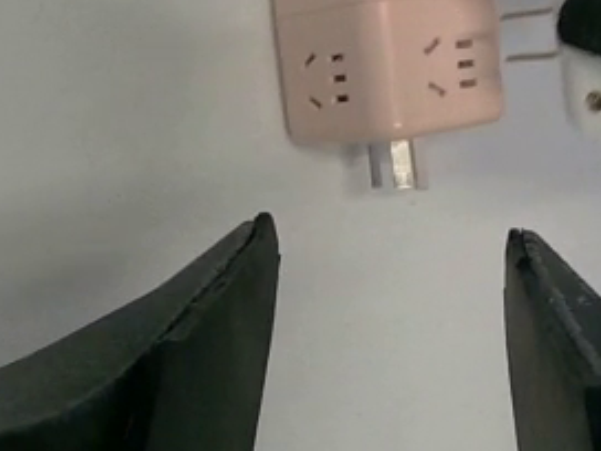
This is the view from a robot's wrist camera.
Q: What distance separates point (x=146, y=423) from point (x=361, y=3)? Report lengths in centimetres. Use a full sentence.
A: The distance from point (x=146, y=423) to point (x=361, y=3) is 19.2 centimeters.
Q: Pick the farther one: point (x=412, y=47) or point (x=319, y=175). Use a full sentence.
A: Comparing point (x=412, y=47) with point (x=319, y=175), the object at greater depth is point (x=319, y=175).
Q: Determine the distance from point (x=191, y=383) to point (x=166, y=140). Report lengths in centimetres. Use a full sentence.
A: Taking depth into account, point (x=191, y=383) and point (x=166, y=140) are 18.5 centimeters apart.
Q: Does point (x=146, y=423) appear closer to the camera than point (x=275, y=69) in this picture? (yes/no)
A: yes
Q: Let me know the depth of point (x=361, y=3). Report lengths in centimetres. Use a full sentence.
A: Point (x=361, y=3) lies at roughly 25.4 centimeters from the camera.
